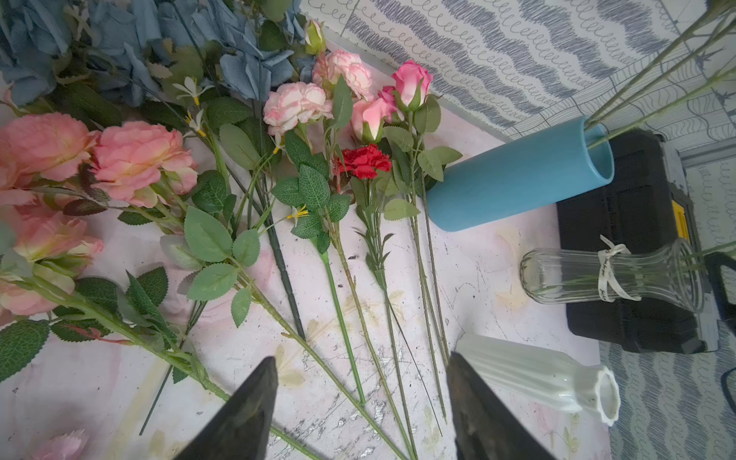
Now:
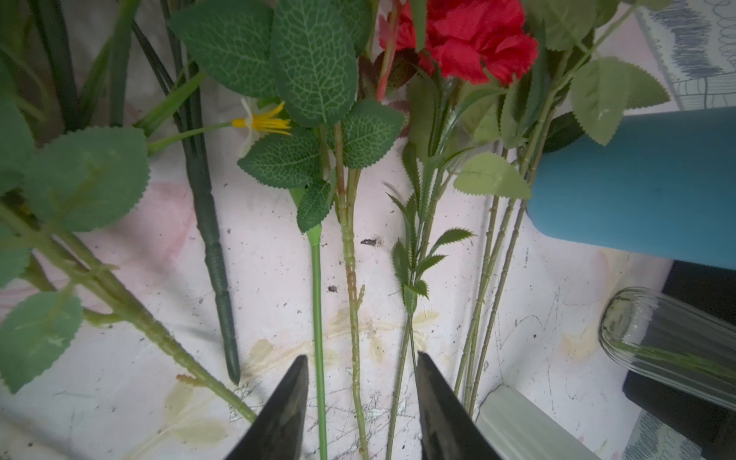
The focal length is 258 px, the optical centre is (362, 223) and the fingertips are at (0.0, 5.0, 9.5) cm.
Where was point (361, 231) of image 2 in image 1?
[347, 252]
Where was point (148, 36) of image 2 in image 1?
[253, 198]
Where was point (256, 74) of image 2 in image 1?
[295, 198]
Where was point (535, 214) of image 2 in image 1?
[439, 222]
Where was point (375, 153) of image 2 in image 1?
[343, 213]
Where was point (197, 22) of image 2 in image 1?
[277, 188]
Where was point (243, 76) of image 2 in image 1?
[292, 199]
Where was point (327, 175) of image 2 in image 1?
[325, 229]
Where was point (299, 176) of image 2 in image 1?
[314, 231]
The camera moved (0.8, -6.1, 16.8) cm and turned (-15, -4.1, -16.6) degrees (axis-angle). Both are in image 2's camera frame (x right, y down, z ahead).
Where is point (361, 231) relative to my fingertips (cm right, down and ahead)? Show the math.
Match in image 1: (347, 252)
Lens distortion: small
Corrected for the turn = (347, 252) rotated by (15, 4.1, 16.6) degrees = (367, 182)
Parallax in y = 182 − 231 = -49 px
Pixels from centre = 182 − 223 = -41 px
Depth = (focal length × move down − pixels from centre × move ahead) / parallax = (258 × (-6.1) − (-41) × 16.8) / (-49) = (-1573.8 − (-688.8)) / (-49) = -885 / (-49) = 18.1 cm
Right of the camera = (x − centre x) × depth / focal length = (361 − 362) × 18.1 / 258 = -0.1 cm
Down from the camera = (y − centre y) × depth / focal length = (231 − 223) × 18.1 / 258 = 0.6 cm
From the fingertips = (right, down, depth) − fingertips = (-0.1, 0.6, 18.1) − (0.0, 5.0, 9.5) = (-0.1, -4.4, 8.6) cm
Would closing now pinch that exact spot? no
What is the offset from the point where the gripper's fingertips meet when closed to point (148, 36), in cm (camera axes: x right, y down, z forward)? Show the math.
Match in image 1: (253, 198)
Lens distortion: small
Corrected for the turn = (253, 198) rotated by (15, 4.1, 16.6) degrees = (289, 99)
Parallax in x = 289 − 148 = 141 px
Pixels from centre = 289 − 362 = -73 px
Depth = (focal length × move right − pixels from centre × move ahead) / parallax = (258 × 0.8 − (-73) × 16.8) / 141 = (206.4 − (-1226.4)) / 141 = 1432.8 / 141 = 10.2 cm
Right of the camera ≈ -8.5 cm
Down from the camera ≈ -6.9 cm
From the fingertips = (right, down, depth) − fingertips = (-8.5, -6.9, 10.2) − (0.0, 5.0, 9.5) = (-8.5, -11.9, 0.7) cm
Would closing now pinch that exact spot? no
